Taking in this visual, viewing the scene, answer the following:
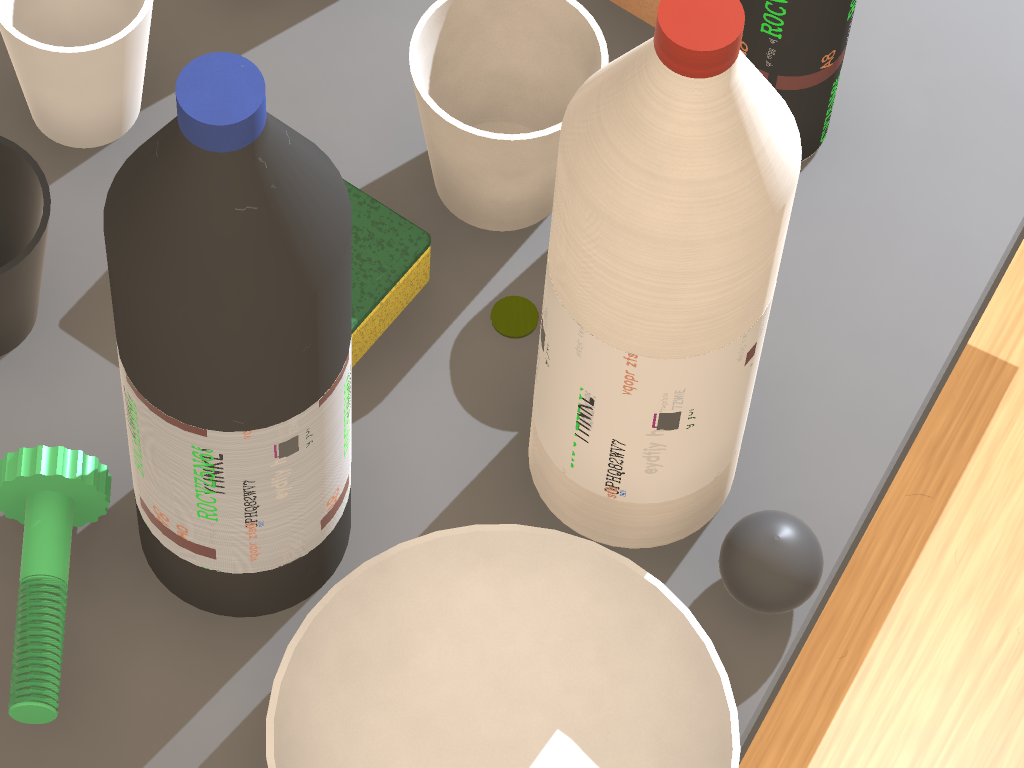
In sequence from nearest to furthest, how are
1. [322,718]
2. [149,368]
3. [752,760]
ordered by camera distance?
1. [149,368]
2. [322,718]
3. [752,760]

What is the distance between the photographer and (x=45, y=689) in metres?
1.283

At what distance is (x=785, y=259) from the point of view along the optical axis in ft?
4.713

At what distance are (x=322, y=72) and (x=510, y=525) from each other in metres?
0.269

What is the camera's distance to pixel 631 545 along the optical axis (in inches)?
53.49

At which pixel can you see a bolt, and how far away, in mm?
(48, 519), 1318 mm

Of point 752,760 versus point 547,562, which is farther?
point 752,760

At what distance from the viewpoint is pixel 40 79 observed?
1398mm

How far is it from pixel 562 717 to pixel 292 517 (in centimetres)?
14.1

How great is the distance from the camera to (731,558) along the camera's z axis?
132.4 centimetres

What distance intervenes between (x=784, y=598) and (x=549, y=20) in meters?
0.274

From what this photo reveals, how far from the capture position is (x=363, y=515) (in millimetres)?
1363

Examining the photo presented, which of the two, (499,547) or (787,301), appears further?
(787,301)

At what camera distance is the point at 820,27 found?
1367mm

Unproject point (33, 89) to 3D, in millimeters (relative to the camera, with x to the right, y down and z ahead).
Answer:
(-207, -127, 1412)

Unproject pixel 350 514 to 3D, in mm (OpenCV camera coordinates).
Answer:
(-67, 54, 1348)

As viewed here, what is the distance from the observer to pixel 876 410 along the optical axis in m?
1.400

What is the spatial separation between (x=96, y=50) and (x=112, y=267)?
0.793ft
